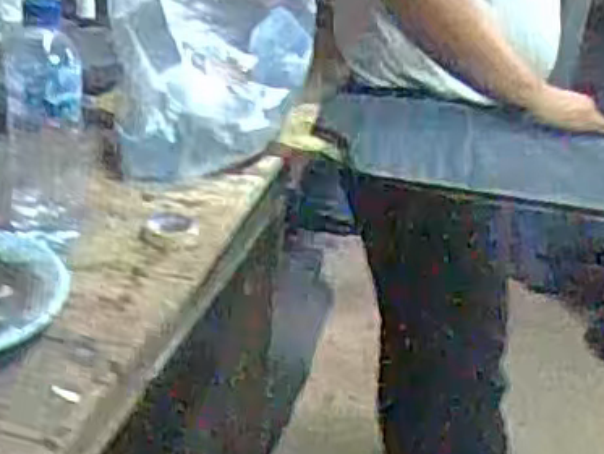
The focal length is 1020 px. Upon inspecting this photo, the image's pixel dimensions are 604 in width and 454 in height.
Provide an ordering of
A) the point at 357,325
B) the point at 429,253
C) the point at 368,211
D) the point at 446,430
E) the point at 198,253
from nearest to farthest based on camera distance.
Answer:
the point at 198,253
the point at 368,211
the point at 429,253
the point at 446,430
the point at 357,325

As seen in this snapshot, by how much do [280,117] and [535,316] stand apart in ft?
4.737

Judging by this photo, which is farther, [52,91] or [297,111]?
[297,111]

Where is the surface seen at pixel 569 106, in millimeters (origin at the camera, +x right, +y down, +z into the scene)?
(322, -146, 1246)

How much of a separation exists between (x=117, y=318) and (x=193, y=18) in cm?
36.3

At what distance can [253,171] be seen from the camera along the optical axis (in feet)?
3.573

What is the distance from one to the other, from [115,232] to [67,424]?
264 millimetres

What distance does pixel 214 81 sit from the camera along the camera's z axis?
3.364 feet

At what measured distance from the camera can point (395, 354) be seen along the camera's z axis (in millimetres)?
1683

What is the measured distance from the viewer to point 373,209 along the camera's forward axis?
1.339m

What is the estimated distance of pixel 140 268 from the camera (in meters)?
0.888

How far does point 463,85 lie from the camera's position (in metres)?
1.369

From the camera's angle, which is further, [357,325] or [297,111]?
[357,325]

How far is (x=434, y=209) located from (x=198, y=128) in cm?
48.0

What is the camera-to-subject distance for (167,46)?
0.998 m

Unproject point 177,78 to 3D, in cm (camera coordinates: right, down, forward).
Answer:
(-12.5, -14.9, 101.0)

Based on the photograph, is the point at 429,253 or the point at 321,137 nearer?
the point at 321,137

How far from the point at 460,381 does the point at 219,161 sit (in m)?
0.822

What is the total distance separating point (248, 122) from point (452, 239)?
52.7 cm

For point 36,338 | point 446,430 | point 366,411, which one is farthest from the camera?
point 366,411

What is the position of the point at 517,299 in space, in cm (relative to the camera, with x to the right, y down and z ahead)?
(49.0, 16.3, 236.5)

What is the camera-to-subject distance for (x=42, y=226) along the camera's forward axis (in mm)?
905

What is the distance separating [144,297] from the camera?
33.47 inches
